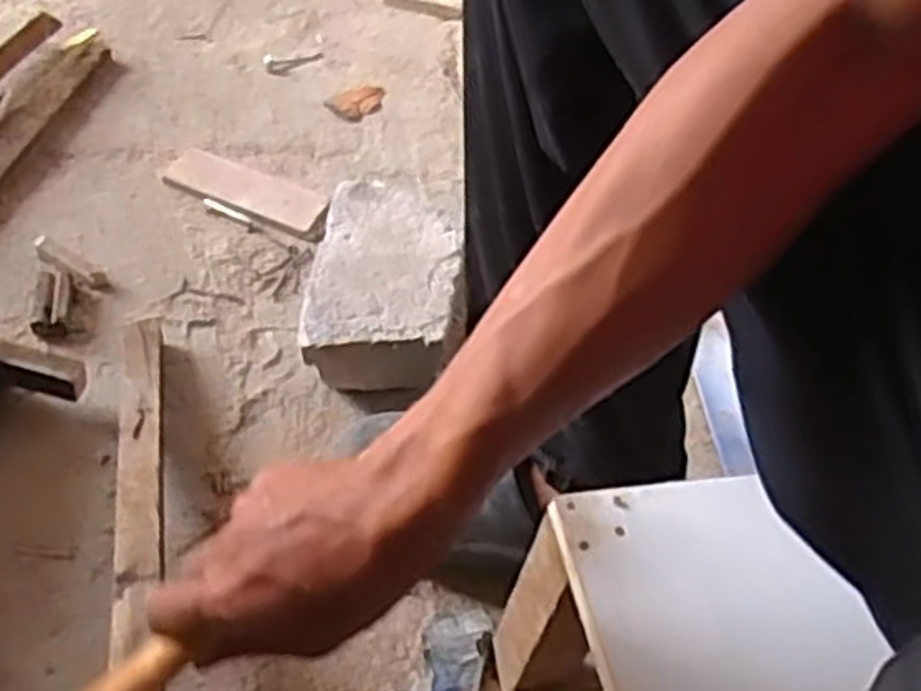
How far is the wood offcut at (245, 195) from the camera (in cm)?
97.1
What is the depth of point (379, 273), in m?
0.805
